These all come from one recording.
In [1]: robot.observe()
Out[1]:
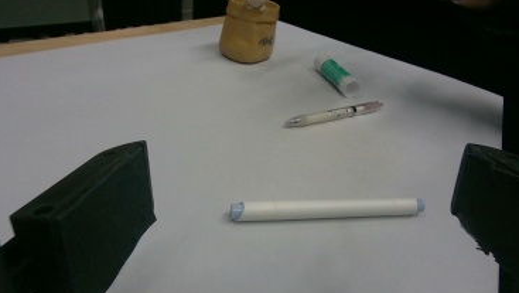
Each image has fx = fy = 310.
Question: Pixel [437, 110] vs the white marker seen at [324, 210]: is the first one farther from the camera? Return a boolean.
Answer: true

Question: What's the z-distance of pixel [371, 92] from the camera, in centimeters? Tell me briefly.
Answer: Roughly 42.2 cm.

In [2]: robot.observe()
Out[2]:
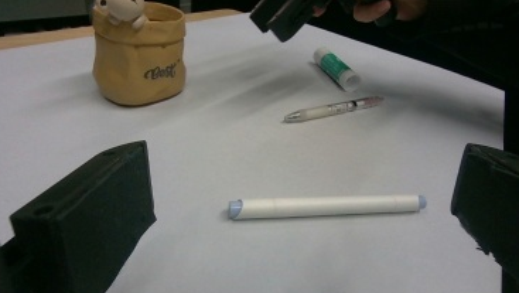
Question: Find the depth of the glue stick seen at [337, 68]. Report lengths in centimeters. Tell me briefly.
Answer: Estimated at 39.9 cm.

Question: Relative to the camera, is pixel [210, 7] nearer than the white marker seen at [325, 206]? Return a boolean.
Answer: false

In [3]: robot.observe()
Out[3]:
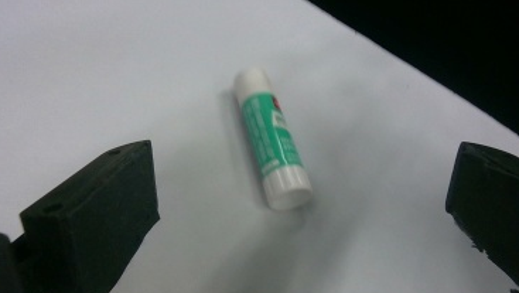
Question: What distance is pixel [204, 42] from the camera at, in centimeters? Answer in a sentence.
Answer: It's roughly 25.5 cm from the lens.

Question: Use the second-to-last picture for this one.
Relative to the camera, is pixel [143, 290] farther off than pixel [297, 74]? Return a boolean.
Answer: false

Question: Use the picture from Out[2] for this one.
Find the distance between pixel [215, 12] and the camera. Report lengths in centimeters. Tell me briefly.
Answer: Roughly 69.5 cm from the viewpoint.

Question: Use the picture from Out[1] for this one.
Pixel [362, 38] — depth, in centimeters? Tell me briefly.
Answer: 111.7 cm from the camera.

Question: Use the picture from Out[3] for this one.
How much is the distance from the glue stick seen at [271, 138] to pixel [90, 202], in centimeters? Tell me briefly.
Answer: Around 12.1 cm, point to point.

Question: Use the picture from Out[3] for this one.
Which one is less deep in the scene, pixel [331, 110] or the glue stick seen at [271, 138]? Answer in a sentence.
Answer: It looks like the glue stick seen at [271, 138] is nearer.

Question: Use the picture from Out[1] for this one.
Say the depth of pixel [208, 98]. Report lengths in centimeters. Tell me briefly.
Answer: Estimated at 34.1 cm.

